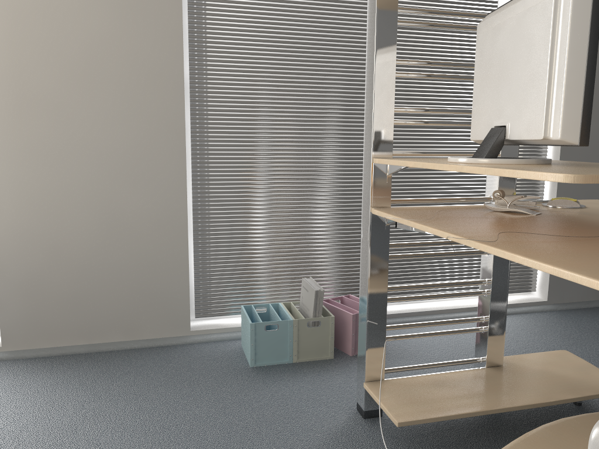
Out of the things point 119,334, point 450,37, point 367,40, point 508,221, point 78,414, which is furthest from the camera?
point 450,37

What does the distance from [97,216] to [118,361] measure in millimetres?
633

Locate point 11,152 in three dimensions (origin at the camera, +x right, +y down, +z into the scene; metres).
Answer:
(-1.18, -0.29, 2.14)

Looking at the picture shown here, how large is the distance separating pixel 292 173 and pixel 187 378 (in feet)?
3.49

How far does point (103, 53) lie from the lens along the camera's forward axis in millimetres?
2166

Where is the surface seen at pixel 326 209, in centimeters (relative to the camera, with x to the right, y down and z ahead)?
(14, -8, 261)

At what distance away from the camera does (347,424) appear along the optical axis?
1.74m

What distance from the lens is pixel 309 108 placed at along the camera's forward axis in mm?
2500

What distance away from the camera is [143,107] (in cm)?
224

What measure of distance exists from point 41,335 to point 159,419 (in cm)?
85

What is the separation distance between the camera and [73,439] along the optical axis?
5.39 feet

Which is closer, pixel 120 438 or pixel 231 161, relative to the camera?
pixel 120 438

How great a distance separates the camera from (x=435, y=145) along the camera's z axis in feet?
8.90

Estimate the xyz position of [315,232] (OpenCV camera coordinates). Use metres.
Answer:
(0.08, 0.04, 2.61)

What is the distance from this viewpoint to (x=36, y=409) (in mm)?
1823

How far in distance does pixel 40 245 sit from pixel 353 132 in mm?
1527

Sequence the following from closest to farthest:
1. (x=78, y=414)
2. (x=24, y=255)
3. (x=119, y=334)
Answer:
(x=78, y=414)
(x=24, y=255)
(x=119, y=334)

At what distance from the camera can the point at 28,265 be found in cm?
222

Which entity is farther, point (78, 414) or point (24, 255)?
point (24, 255)

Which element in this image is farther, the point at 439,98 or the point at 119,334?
the point at 439,98

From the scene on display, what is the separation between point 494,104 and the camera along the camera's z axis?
4.40 feet

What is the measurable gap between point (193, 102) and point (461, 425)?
1.71 meters

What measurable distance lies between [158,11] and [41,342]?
152 cm
